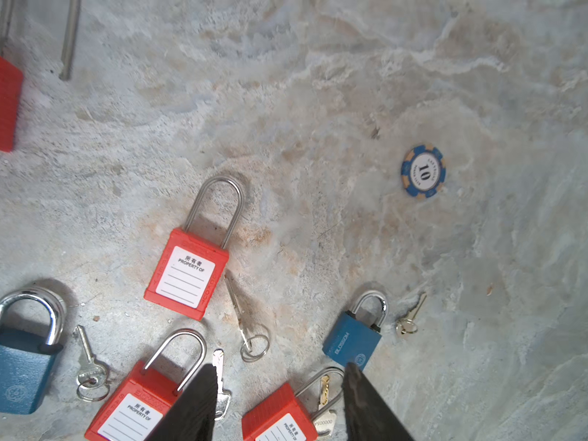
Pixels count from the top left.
Operator: Give the depth of point (329, 70) relative to the camera.
Robot: 190 mm
Operator: Give me the depth of the red padlock located at (277, 420).
Robot: 172 mm
Operator: Tell me whether the key located at (325, 393) is closer to the camera than point (487, 180). Reply YES or NO.
Robot: YES
